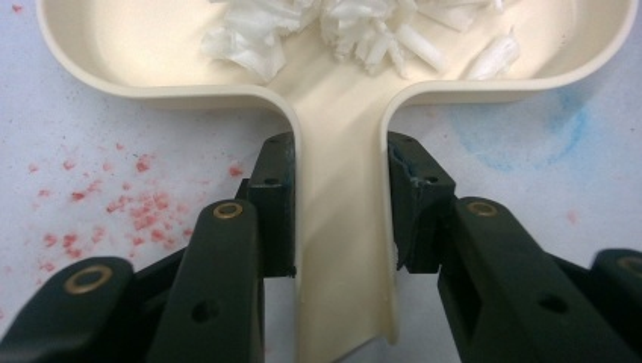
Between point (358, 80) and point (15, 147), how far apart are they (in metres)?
0.122

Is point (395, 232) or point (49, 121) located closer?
point (395, 232)

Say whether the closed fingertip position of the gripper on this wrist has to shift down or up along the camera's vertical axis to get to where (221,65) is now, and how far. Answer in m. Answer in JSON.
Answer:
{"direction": "up", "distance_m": 0.033}

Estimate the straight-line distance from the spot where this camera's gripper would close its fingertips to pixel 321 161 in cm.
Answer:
0.8

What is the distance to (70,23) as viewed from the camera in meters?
0.099

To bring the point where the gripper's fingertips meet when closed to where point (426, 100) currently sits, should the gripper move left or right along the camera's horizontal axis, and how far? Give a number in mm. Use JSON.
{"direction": "right", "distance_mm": 27}

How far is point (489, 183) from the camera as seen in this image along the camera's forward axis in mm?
109

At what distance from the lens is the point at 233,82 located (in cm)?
10.5

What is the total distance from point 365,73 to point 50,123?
4.39 inches

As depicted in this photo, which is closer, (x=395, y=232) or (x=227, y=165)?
(x=395, y=232)

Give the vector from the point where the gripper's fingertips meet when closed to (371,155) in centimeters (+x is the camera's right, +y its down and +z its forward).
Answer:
(1.1, -0.3, -0.8)

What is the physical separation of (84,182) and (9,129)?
0.034 meters

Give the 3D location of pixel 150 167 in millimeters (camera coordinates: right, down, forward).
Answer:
(-59, -5, 113)

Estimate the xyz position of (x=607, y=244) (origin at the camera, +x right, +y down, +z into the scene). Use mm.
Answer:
(94, 20, 107)

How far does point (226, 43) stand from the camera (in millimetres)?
103

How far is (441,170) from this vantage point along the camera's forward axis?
77 millimetres

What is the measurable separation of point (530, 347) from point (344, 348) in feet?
0.198

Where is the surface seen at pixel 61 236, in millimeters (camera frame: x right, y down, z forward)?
(-89, 19, 112)

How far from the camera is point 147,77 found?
105 millimetres

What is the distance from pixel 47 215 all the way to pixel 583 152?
0.184 m

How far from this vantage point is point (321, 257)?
9.7 cm

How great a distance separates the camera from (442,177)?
2.92 inches

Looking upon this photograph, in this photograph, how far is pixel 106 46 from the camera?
10.5 centimetres

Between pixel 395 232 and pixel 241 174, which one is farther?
pixel 241 174
